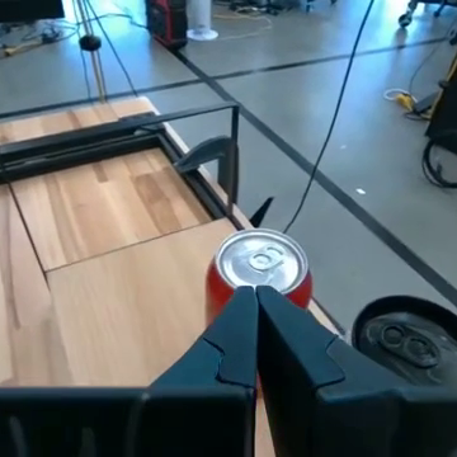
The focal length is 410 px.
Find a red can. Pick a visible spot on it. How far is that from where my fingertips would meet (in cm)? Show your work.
Where the fingertips would meet: pixel (259, 300), depth ≈ 10.9 cm
Red can: pixel (258, 259), depth ≈ 24.5 cm
Forward = object depth - fingertip depth = 24.5 - 10.9 = 13.6 cm
Right of the fingertips ≈ 1.2 cm
Down from the fingertips ≈ -0.1 cm
Distance = √(forward² + right² + down²) = √(13.6² + 1.2² + (-0.1)²) = 13.7 cm
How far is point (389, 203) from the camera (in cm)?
192.7
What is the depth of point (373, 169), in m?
2.145
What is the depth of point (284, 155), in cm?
222.6
